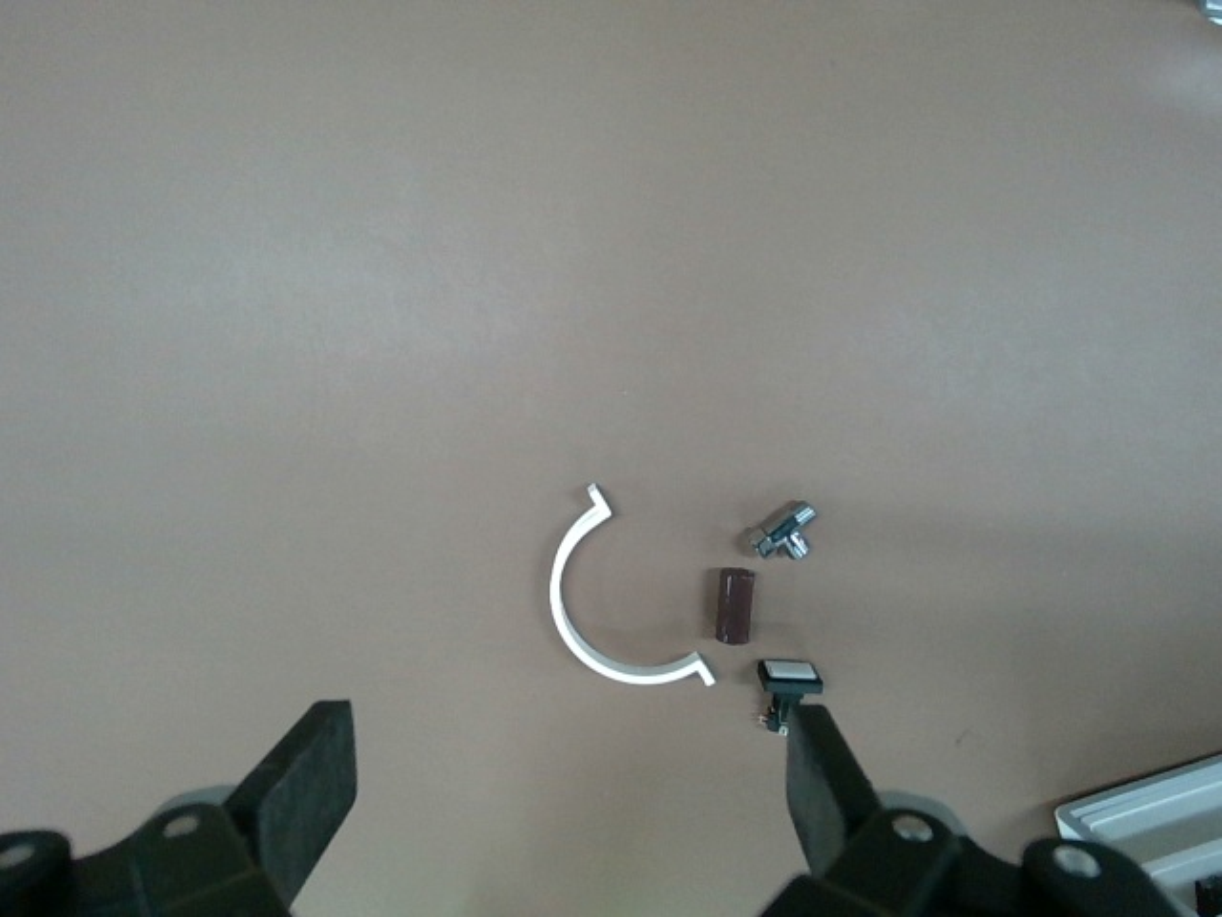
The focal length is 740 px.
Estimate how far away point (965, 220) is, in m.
0.624
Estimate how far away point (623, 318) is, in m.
0.621
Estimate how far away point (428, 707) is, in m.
0.650
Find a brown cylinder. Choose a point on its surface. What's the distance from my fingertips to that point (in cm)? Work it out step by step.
Where the fingertips would meet: pixel (570, 746), depth ≈ 16.4 cm
Brown cylinder: pixel (736, 583), depth ≈ 62.7 cm
Ahead = object depth - fingertip depth = 62.7 - 16.4 = 46.3 cm
Right of the fingertips ≈ 11.1 cm
Down from the fingertips ≈ 3.7 cm
Straight-line distance = √(ahead² + right² + down²) = √(46.3² + 11.1² + 3.7²) = 47.8 cm
